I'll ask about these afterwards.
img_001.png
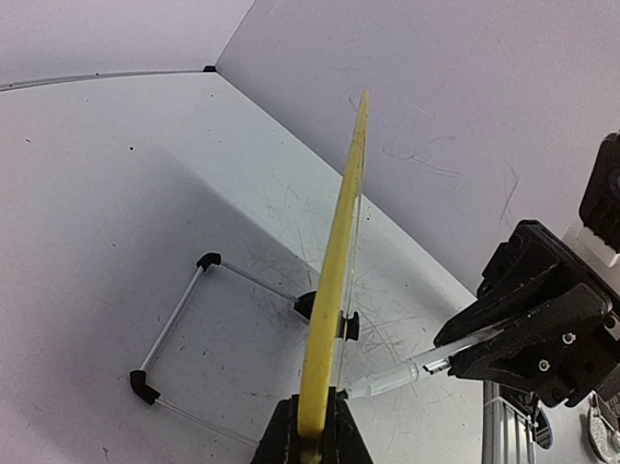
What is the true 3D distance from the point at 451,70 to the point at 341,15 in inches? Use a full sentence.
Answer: The distance of the point at 451,70 from the point at 341,15 is about 9.0 inches.
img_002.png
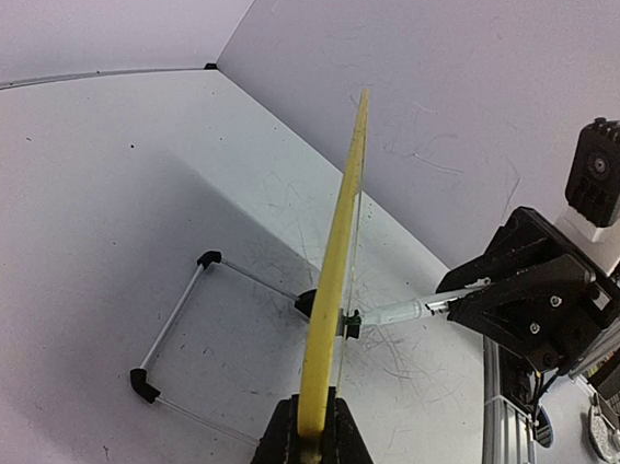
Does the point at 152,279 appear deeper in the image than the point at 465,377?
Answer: no
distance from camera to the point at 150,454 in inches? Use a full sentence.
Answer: The picture puts the point at 150,454 at a depth of 7.6 inches.
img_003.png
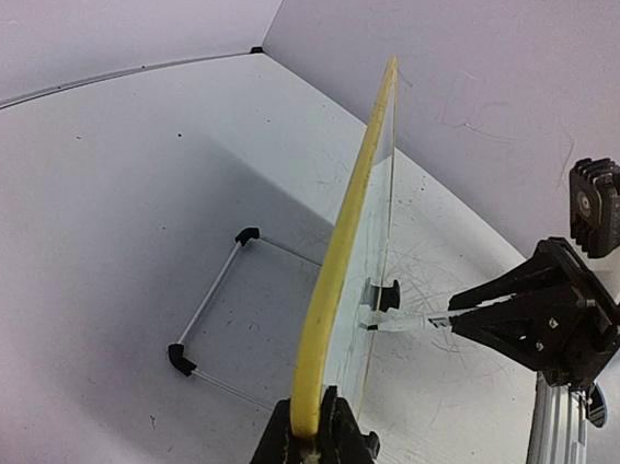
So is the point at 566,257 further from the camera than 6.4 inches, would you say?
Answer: yes
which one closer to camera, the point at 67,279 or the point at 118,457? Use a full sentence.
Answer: In the depth comparison of the point at 67,279 and the point at 118,457, the closer one is the point at 118,457.
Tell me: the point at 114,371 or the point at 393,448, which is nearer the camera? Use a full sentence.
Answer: Comparing how far the point at 114,371 and the point at 393,448 are from the camera, the nearer is the point at 114,371.
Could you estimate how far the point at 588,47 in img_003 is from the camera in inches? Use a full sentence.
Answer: The z-distance from the camera to the point at 588,47 in img_003 is 17.3 inches.
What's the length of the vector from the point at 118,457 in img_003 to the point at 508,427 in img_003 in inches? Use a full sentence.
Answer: The vector from the point at 118,457 in img_003 to the point at 508,427 in img_003 has a length of 14.9 inches.
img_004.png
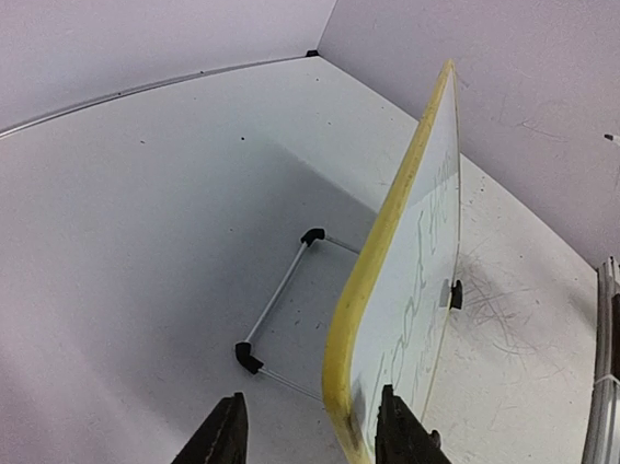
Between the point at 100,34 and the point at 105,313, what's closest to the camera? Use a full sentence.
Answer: Looking at the point at 100,34 and the point at 105,313, the camera sits closer to the point at 105,313.
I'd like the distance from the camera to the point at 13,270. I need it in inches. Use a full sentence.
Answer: The z-distance from the camera to the point at 13,270 is 9.3 inches.
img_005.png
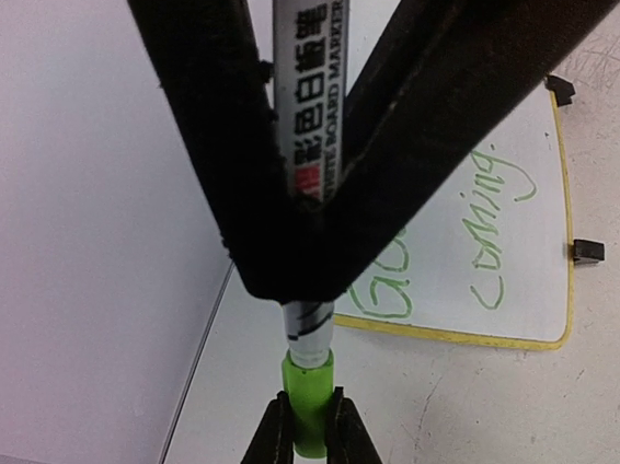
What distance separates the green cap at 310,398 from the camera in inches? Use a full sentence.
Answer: Looking through the camera, the green cap at 310,398 is about 3.2 inches away.
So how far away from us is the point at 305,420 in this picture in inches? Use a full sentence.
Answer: The z-distance from the camera to the point at 305,420 is 3.3 inches.
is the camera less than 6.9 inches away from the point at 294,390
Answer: yes
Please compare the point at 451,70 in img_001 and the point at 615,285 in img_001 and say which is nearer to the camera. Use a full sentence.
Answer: Measured from the camera, the closer of the point at 451,70 in img_001 and the point at 615,285 in img_001 is the point at 615,285 in img_001.
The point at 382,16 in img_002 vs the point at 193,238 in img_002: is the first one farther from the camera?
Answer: yes
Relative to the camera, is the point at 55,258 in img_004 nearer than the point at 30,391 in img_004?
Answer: no
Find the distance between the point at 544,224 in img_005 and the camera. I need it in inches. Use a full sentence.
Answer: The picture puts the point at 544,224 in img_005 at a depth of 9.1 inches.
